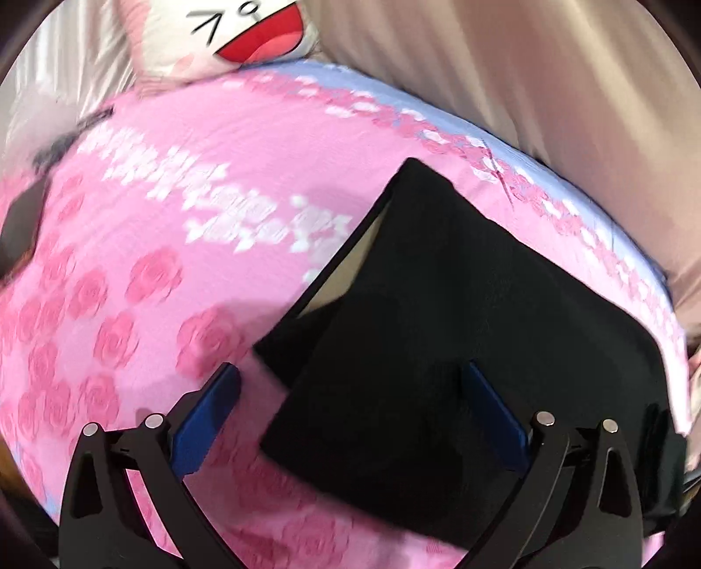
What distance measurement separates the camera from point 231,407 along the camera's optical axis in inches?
3.96

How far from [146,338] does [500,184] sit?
0.369 metres

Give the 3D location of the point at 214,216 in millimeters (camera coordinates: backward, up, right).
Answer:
(-159, 45, -89)

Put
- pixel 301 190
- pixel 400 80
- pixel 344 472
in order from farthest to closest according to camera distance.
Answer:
pixel 400 80 > pixel 301 190 > pixel 344 472

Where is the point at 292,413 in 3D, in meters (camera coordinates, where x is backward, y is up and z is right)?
(-0.106, -0.056, -0.024)

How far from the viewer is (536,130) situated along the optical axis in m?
0.312

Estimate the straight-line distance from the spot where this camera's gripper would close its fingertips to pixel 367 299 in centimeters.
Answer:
3.0

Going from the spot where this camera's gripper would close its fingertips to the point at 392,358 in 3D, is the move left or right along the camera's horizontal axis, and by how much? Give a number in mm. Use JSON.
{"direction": "right", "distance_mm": 21}

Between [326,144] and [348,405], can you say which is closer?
[348,405]

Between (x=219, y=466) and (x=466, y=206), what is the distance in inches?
8.42

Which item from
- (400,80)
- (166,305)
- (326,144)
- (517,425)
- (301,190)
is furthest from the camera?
(400,80)

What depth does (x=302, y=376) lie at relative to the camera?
11.4cm

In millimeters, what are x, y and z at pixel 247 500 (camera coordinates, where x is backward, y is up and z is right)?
(-82, -92, -43)

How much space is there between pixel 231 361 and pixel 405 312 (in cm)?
9.0

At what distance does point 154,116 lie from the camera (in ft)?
0.758

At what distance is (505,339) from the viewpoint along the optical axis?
0.144 m

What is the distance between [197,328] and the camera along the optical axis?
119mm

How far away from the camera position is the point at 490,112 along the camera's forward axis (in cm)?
34.4

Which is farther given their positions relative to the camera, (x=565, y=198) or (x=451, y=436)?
(x=565, y=198)

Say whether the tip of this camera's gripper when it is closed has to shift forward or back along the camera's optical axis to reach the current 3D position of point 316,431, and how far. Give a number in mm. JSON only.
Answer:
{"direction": "back", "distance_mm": 27}

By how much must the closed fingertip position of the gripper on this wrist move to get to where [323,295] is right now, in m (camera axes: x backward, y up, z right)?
(-0.010, 0.029, -0.013)

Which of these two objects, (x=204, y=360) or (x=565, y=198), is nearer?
(x=204, y=360)

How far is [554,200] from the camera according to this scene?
314 mm

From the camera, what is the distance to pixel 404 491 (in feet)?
0.312

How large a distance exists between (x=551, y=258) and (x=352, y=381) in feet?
0.810

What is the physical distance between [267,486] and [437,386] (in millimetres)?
92

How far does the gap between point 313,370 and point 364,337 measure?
2.9 centimetres
